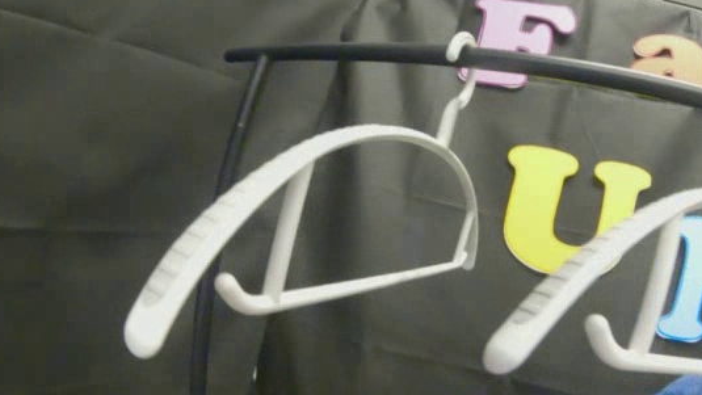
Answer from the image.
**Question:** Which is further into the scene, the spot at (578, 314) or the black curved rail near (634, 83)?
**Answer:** spot at (578, 314)

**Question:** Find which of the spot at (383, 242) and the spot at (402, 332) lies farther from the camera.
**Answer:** spot at (383, 242)

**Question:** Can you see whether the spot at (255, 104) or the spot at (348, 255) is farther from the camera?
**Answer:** spot at (348, 255)

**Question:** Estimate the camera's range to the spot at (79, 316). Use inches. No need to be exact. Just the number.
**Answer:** 27

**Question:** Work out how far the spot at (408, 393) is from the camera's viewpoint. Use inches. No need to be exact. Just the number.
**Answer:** 33

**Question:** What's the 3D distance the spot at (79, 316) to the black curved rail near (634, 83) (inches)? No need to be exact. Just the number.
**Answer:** 37

